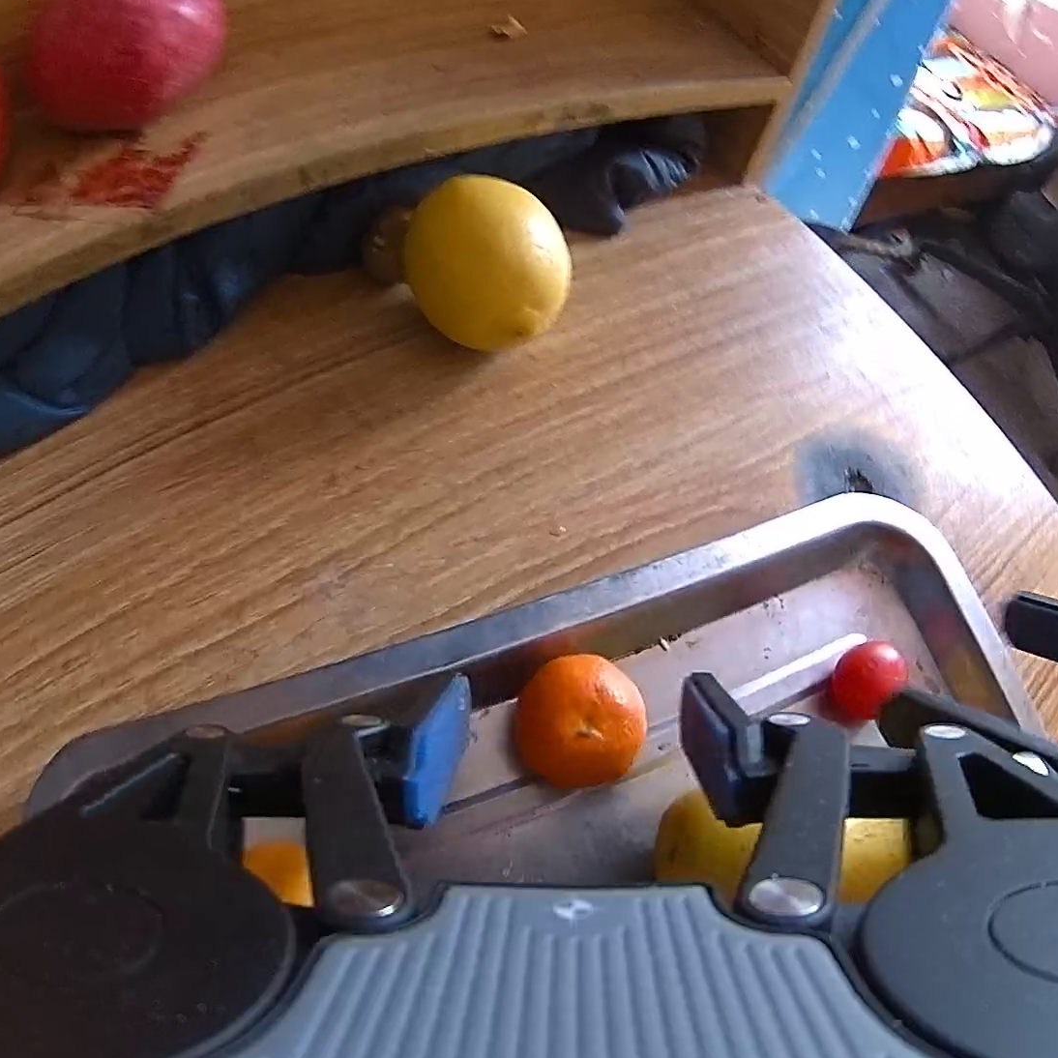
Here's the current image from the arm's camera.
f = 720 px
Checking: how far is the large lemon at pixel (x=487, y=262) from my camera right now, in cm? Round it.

21

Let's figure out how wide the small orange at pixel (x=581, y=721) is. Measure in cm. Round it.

3

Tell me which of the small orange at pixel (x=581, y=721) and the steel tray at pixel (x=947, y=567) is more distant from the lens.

steel tray

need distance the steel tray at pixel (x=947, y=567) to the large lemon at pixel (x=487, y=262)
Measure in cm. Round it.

19

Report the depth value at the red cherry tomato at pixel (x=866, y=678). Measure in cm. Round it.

20

